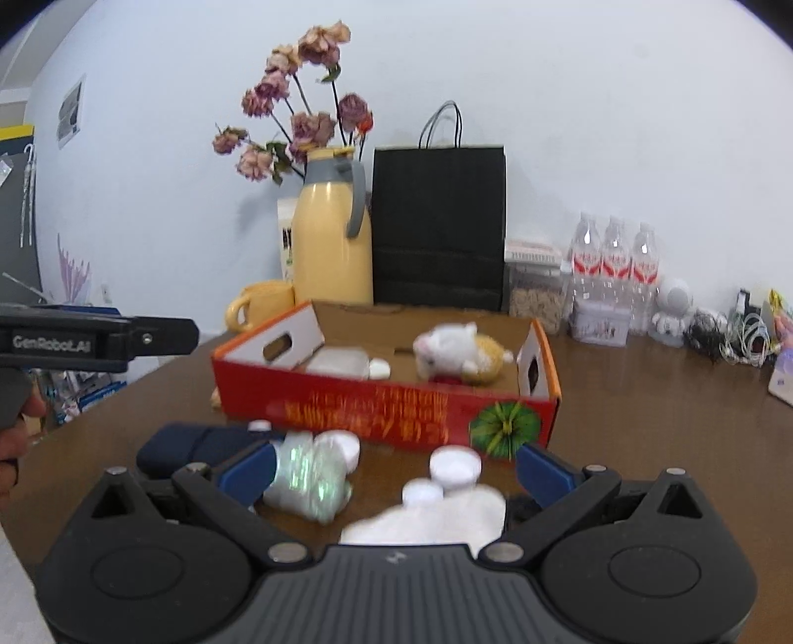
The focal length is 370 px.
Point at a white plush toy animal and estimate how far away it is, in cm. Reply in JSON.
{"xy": [452, 349], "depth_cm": 34.1}
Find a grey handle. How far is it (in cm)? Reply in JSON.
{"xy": [348, 166], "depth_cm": 53.1}
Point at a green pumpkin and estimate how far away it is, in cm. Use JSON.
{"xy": [502, 425], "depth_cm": 28.3}
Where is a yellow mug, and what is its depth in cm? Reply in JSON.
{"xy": [262, 300], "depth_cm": 59.2}
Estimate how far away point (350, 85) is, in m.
0.67
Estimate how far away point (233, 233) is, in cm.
92.6
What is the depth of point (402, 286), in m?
0.70
